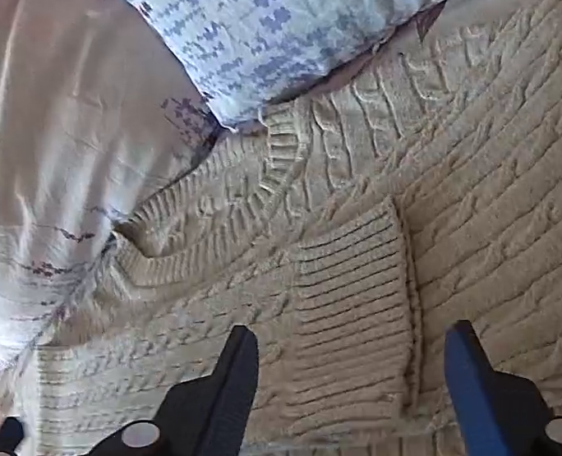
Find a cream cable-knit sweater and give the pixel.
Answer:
(517,201)

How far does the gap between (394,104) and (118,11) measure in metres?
0.19

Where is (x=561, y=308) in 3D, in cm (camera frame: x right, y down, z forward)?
(7.8, 2.4, 12.6)

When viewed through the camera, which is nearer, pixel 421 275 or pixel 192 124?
pixel 421 275

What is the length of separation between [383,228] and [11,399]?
605mm

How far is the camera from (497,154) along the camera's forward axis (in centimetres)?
15.8

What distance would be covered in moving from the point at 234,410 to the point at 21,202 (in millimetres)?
323

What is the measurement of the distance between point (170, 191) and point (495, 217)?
25.9cm

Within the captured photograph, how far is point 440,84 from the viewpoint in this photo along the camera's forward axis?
20.1 centimetres

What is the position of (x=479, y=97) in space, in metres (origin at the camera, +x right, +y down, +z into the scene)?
(0.073, -0.049, 0.173)

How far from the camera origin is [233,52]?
9.90 inches

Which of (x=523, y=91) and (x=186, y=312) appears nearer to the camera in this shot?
(x=523, y=91)

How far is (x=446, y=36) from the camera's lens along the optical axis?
0.21m

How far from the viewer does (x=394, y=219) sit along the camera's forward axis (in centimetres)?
18.8

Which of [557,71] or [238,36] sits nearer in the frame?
[557,71]

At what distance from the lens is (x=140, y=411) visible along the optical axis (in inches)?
11.44

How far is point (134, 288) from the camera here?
1.177 feet

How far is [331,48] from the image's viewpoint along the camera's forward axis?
9.47 inches
